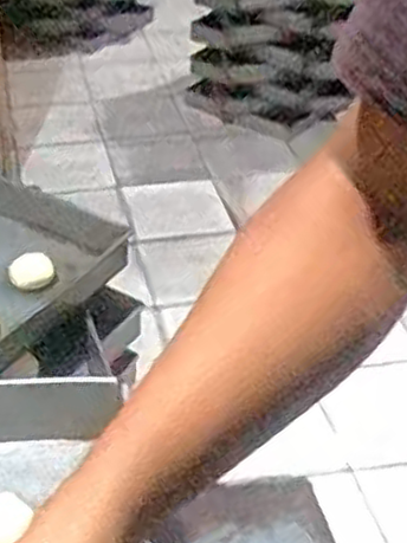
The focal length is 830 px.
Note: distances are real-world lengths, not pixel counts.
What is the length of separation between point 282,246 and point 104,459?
137mm

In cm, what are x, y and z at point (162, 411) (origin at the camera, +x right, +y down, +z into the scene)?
(-1.8, 6.3, 37.1)

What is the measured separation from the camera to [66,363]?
99.4cm

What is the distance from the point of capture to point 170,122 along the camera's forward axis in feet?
8.794

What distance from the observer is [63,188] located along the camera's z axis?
236.8cm

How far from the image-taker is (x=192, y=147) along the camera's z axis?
260.4 cm

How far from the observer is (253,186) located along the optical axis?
2640mm

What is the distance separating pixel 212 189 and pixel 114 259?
4.955 ft

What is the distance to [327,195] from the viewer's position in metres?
0.418

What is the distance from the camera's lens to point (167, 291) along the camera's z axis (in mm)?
2128

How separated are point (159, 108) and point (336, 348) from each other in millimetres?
2418

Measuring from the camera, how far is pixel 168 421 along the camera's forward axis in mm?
367

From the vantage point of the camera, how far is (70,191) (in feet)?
7.853

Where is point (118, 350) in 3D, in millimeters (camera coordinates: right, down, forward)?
(-113, 105, 1091)

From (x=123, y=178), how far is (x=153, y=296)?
0.528 metres

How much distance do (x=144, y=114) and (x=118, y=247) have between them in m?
1.769

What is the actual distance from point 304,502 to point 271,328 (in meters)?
0.425

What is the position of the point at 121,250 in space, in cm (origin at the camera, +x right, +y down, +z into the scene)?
(-10.3, -2.6, 103.2)
